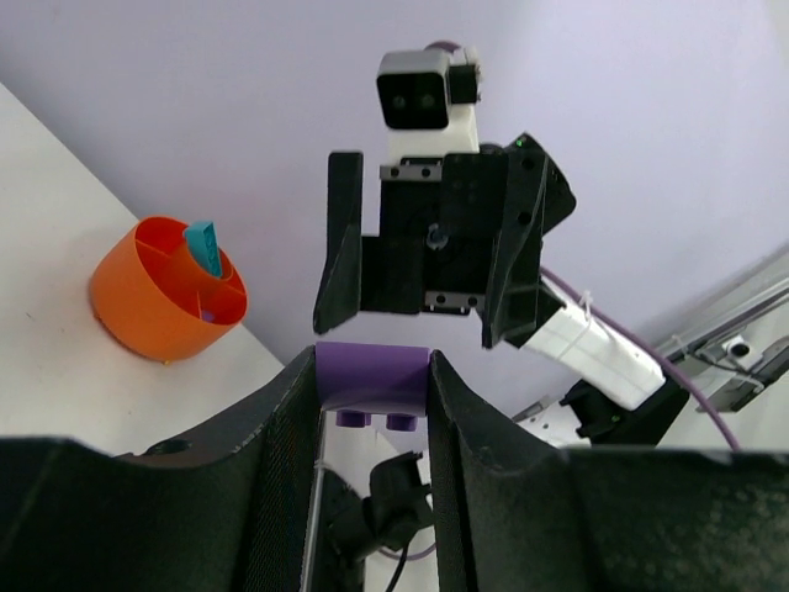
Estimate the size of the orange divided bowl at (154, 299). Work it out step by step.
Actual size ≈ 13.9 cm
Edges: (118, 243), (215, 340)
Size in pixels = √((215 - 118)² + (340 - 243)²) = 137 px
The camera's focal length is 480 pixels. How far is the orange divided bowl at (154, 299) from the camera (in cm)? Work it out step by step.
Distance = focal length × actual size / size in pixels = 480 × 13.9 / 137 = 48.7 cm
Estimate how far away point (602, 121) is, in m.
0.684
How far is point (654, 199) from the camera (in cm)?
73.8
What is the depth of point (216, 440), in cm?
7.8
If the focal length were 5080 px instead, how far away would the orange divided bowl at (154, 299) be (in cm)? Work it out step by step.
Distance = focal length × actual size / size in pixels = 5080 × 13.9 / 137 = 515.4 cm
